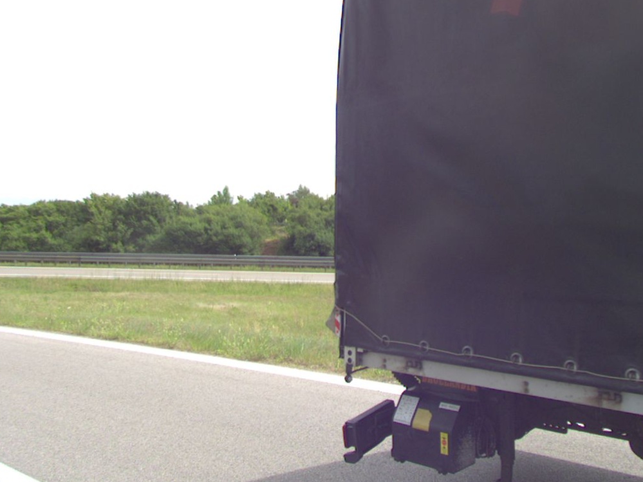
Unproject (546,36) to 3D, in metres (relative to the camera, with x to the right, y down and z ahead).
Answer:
(0.95, -0.83, 2.67)

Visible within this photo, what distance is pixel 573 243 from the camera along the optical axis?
99.7 inches

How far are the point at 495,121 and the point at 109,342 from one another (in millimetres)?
8444

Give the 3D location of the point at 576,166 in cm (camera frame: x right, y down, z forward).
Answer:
(103, -29, 256)

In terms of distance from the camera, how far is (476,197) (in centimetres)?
285

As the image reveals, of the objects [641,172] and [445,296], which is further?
[445,296]

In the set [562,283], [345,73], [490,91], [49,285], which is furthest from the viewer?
[49,285]

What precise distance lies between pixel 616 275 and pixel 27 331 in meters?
11.3

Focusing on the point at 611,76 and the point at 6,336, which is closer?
the point at 611,76

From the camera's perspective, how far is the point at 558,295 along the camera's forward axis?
259 centimetres

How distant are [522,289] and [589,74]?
0.87 meters

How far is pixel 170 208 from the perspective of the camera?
67147 mm

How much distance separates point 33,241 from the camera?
200 feet

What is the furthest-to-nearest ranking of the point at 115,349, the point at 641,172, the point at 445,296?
the point at 115,349
the point at 445,296
the point at 641,172

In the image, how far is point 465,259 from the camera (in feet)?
9.44

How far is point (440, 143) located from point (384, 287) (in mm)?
730

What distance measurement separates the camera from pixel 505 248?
2.75 m

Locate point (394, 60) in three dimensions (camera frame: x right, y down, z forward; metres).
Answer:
(0.36, -0.86, 3.14)

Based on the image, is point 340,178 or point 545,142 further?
point 340,178

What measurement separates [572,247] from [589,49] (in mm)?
772

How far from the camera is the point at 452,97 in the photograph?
2.95m

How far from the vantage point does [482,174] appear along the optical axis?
2871mm

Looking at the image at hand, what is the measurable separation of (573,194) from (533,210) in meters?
0.18
